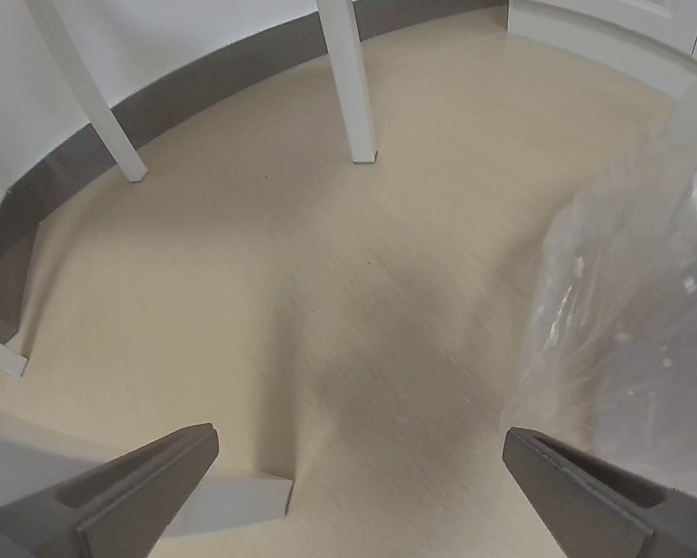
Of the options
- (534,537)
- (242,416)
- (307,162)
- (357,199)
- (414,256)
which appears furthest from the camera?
(307,162)

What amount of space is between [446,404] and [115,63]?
2.225ft

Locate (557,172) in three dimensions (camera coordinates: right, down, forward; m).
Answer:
(0.223, -0.114, 0.287)

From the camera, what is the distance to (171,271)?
307mm

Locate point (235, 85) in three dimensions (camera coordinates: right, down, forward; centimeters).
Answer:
(-22.6, -38.2, 54.6)

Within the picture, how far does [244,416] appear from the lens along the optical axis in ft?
0.690

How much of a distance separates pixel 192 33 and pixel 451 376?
0.657 meters

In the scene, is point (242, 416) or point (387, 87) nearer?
point (242, 416)

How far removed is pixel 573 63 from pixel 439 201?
495 millimetres

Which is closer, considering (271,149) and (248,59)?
(271,149)

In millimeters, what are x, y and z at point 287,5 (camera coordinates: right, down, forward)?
(-123, -531, 490)

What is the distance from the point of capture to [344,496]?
0.171 metres

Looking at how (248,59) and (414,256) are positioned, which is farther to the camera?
(248,59)

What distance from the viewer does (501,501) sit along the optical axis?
0.496ft

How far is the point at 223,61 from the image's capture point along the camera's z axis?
50.3cm

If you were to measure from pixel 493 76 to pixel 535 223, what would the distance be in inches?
13.27

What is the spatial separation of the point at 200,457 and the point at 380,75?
0.579 meters

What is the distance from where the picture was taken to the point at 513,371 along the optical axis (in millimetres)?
193

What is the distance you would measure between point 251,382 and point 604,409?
249 millimetres

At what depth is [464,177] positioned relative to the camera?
304 millimetres

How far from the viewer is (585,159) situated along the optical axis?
292mm

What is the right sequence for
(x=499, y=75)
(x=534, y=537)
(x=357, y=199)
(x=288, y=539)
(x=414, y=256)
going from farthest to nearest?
(x=499, y=75) → (x=357, y=199) → (x=414, y=256) → (x=288, y=539) → (x=534, y=537)

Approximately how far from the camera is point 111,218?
15.66 inches
